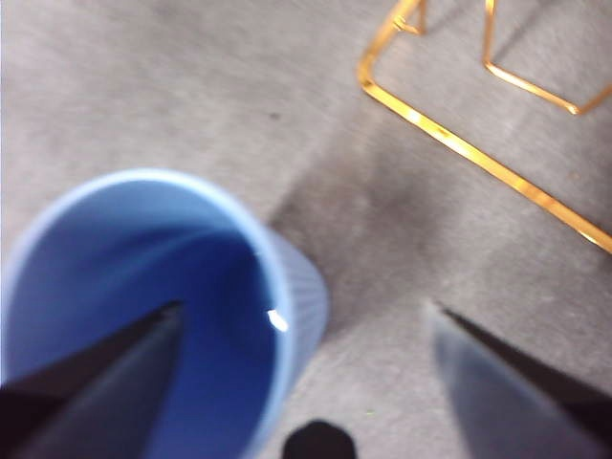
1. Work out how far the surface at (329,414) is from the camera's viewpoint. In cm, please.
About 19.6cm from the camera.
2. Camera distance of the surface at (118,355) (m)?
It's 0.092m away.
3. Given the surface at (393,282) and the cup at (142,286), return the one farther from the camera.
The surface at (393,282) is farther.
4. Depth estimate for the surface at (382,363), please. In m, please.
Somewhere near 0.193m.
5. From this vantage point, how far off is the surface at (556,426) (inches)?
The surface at (556,426) sits about 3.1in away.
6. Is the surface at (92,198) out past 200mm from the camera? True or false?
false
